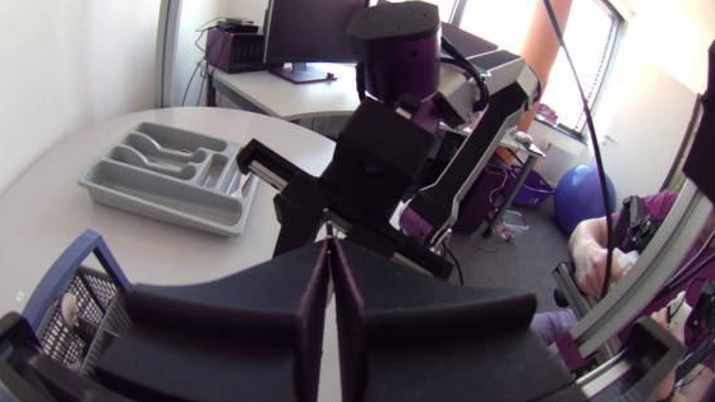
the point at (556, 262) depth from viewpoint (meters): 1.942
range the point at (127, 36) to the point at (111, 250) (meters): 0.844
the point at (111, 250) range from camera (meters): 0.354
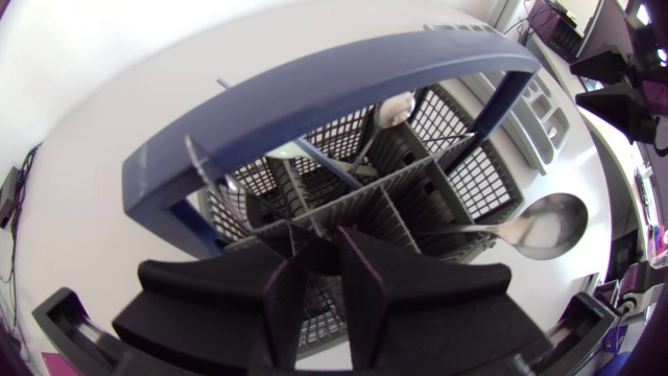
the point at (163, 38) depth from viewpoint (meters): 0.387
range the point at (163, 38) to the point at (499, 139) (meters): 0.714
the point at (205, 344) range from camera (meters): 0.028
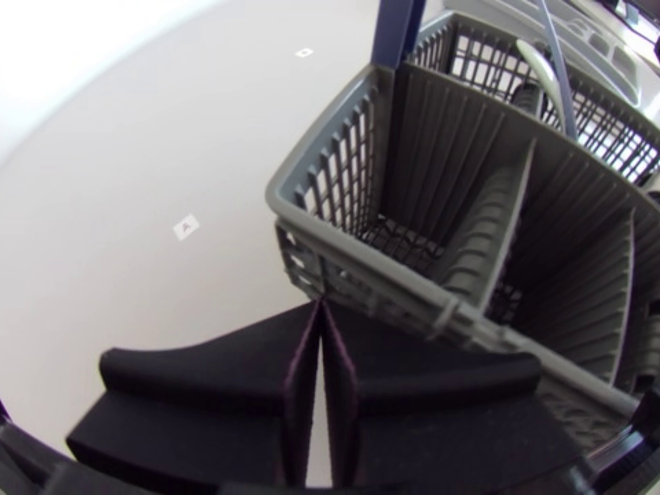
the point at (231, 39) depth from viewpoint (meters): 0.328
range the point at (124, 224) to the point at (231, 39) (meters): 0.283
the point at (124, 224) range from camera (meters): 0.212
